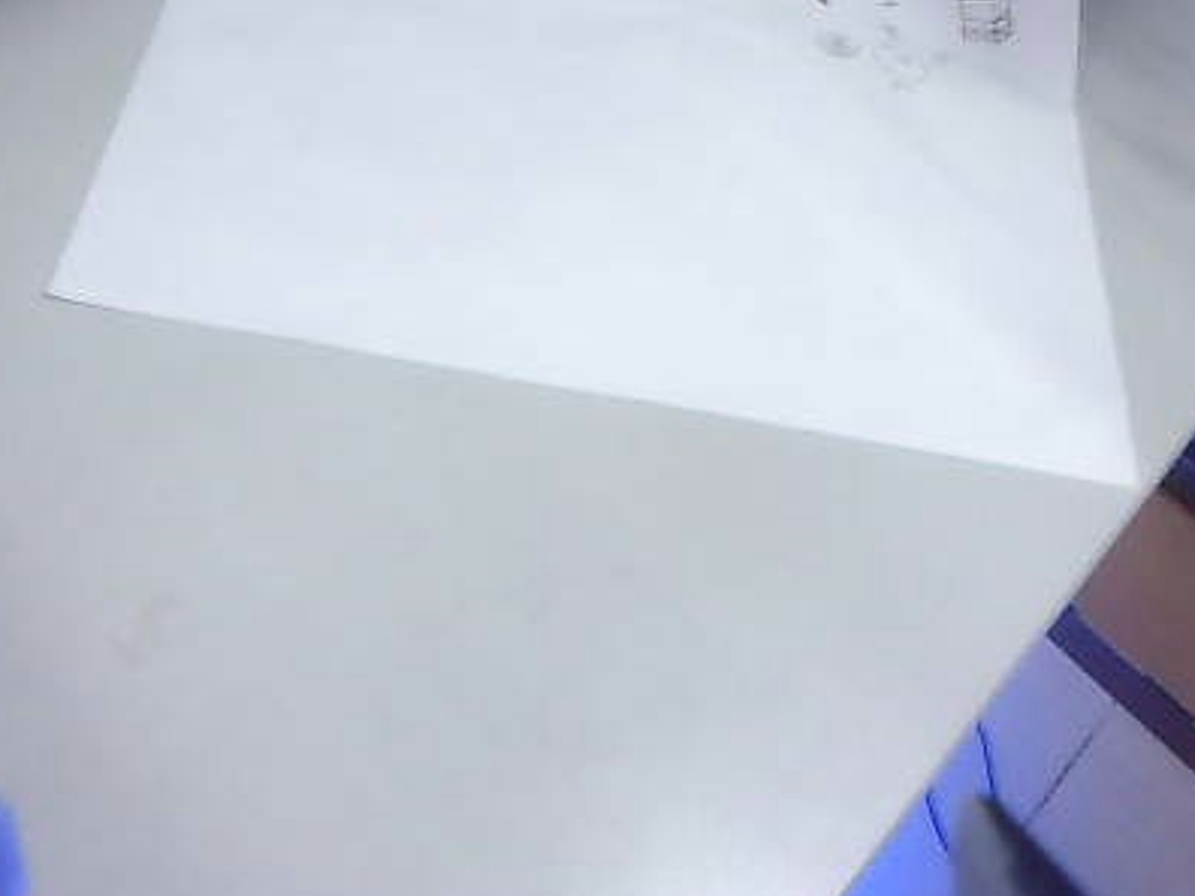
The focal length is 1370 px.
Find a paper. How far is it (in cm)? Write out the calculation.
Location: (487, 113)
Edge pixels: (151, 46), (1085, 206)
Size in pixels = √((1085 - 151)² + (206 - 46)²) = 948 px
Physical size ≈ 29.1 cm
Distance from the camera = focal length · physical size / size in pixels = 1370 · 29.1 / 948 = 42.1 cm
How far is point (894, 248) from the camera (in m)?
0.412
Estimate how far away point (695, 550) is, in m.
0.341
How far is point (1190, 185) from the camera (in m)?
0.454
